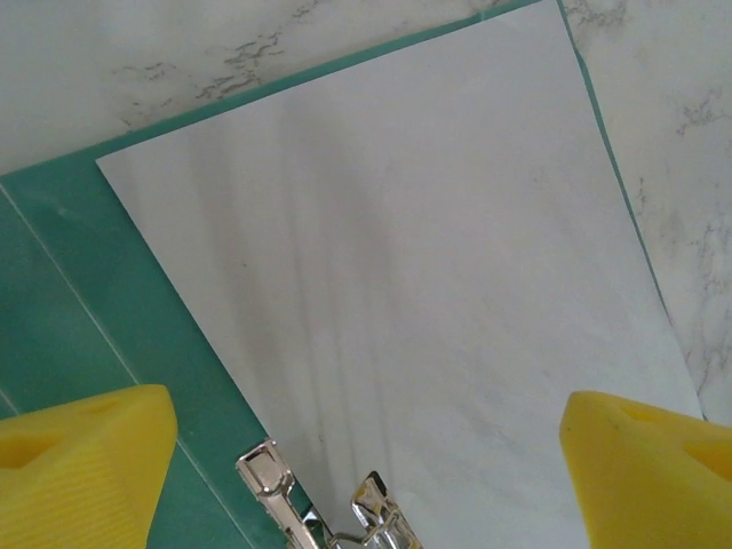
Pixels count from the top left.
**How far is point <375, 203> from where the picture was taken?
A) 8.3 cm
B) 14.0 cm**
B

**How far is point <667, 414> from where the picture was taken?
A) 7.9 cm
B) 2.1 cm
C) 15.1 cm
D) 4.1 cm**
A

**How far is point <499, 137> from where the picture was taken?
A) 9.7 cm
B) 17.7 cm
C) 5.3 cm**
B

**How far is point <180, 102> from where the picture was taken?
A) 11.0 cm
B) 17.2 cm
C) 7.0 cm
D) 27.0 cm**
A

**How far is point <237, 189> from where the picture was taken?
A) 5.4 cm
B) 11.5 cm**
B

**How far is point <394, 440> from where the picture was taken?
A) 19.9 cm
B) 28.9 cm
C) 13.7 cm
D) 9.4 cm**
C

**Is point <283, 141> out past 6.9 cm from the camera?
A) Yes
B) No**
A

